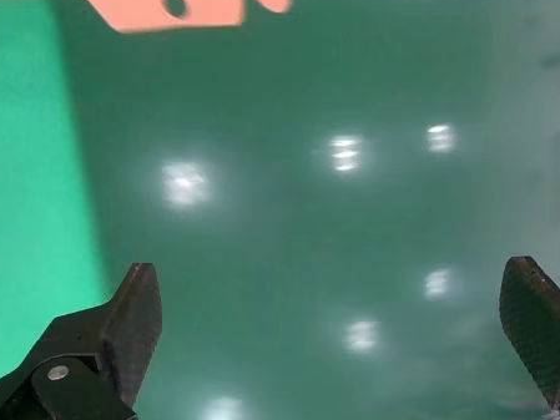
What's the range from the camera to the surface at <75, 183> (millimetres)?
Estimated at 445 mm.
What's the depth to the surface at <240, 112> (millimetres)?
About 524 mm.
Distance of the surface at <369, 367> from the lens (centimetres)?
Estimated at 66.9 cm.
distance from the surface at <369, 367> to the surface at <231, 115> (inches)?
I get 14.2 in.
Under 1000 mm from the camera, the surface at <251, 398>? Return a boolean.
True
